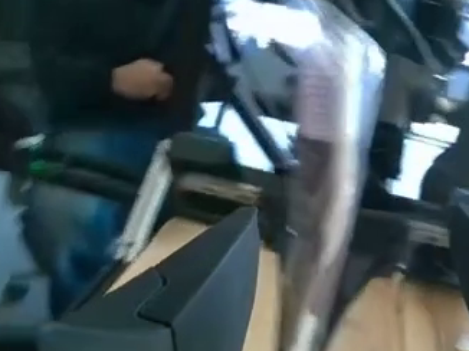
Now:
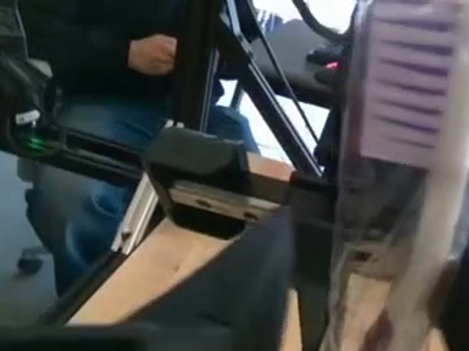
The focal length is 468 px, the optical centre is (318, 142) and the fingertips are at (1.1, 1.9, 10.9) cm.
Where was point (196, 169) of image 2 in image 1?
[203, 159]
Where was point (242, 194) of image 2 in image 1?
[235, 181]
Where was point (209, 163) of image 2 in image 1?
[213, 154]
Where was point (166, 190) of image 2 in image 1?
[177, 180]
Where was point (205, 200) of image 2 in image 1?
[208, 186]
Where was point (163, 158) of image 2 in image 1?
[177, 153]
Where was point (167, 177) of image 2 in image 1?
[178, 169]
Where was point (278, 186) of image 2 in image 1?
[263, 175]
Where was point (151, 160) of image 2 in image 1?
[167, 154]
